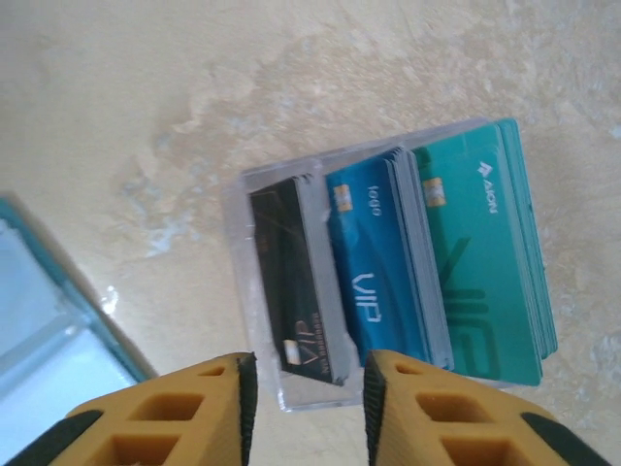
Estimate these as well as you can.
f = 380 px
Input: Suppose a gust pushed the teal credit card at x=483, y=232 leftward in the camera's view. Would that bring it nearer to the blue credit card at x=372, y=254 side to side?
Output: yes
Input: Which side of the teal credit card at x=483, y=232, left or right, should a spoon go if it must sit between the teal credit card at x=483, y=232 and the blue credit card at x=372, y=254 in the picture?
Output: left
